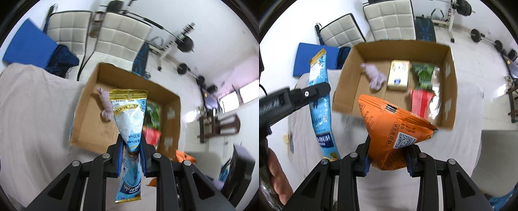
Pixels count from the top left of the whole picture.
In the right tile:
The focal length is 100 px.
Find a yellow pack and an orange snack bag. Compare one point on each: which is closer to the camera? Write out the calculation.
Yellow pack: pixel (399, 76), depth: about 30.5 cm
Orange snack bag: pixel (393, 130), depth: about 7.6 cm
Compare the depths: 7.6 < 30.5
Closer to the camera: orange snack bag
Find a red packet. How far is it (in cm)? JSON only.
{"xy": [420, 103], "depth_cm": 27.0}
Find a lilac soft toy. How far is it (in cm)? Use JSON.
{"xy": [374, 78], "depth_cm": 32.3}
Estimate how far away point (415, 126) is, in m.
0.078
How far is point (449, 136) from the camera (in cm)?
27.8
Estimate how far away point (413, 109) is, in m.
0.276
